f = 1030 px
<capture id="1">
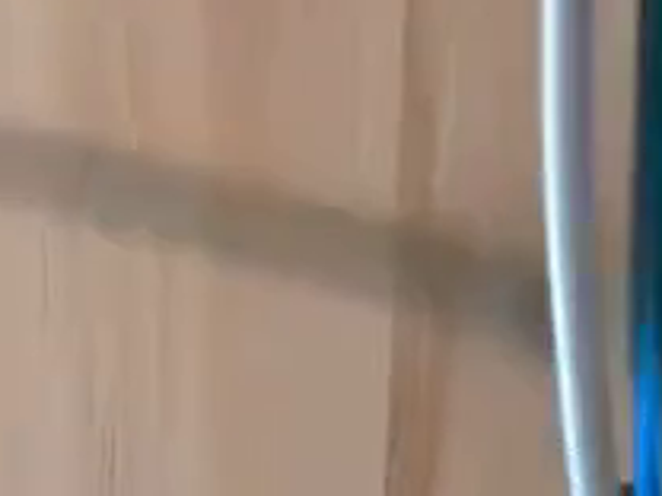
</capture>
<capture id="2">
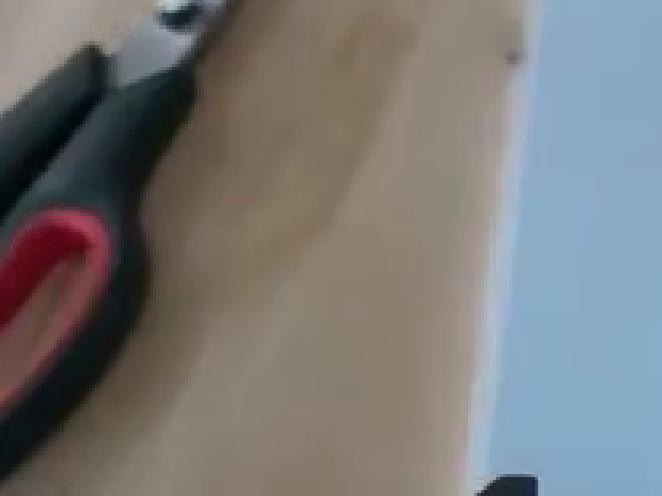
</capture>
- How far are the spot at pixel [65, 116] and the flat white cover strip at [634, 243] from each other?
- 11.2 cm
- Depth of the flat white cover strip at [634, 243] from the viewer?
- 17.7 cm
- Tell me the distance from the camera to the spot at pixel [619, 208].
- 18.2 cm
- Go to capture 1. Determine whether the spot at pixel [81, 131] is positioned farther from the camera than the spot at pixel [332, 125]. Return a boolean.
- True
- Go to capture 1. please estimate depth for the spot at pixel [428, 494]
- 17.6 cm
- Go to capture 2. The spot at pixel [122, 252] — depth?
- 19.5 cm
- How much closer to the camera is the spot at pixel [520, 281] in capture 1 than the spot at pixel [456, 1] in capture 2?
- 6.4 cm
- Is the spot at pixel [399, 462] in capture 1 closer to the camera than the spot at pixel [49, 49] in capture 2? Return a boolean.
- True
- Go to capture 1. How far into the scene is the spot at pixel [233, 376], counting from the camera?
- 19.9 cm
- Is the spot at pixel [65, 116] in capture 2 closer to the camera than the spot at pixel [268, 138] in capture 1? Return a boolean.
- False
